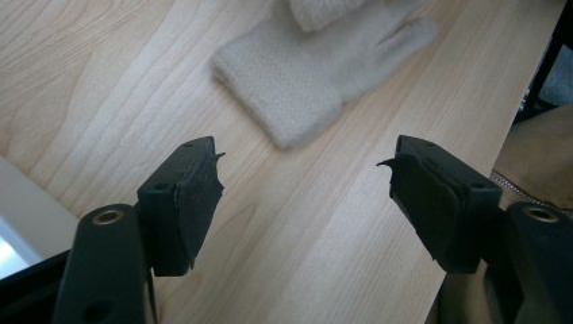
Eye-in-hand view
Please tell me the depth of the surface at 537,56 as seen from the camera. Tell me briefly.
Estimated at 25.5 cm.

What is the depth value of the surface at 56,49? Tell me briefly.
It's roughly 17.1 cm from the lens.

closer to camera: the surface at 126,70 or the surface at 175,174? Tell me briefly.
Going with the surface at 175,174.

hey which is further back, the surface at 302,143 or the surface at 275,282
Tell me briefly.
Farther: the surface at 302,143

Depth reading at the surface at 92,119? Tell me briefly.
The surface at 92,119 sits about 16.5 cm away.

